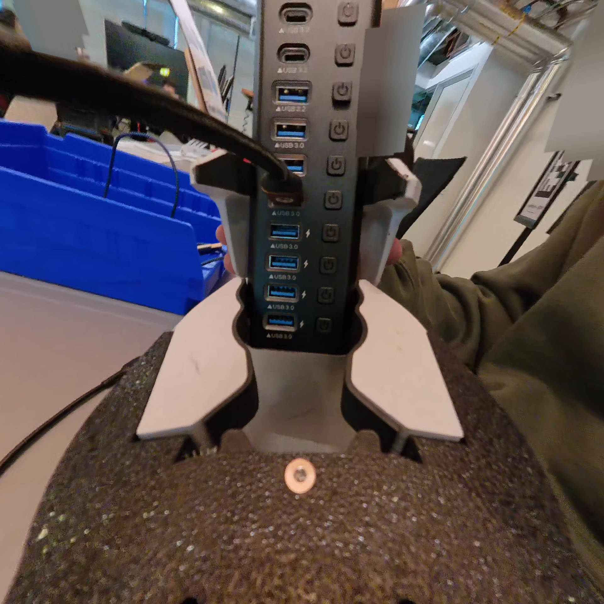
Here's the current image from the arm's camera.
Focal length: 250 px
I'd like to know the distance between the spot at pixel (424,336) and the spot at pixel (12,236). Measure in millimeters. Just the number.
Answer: 323
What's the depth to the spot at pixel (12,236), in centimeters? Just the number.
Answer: 21.5
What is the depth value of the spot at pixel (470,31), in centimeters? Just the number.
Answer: 258.8
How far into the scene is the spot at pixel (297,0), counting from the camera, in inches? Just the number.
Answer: 3.8
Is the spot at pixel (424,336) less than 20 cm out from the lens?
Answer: Yes.
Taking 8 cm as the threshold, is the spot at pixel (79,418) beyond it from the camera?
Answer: Yes.
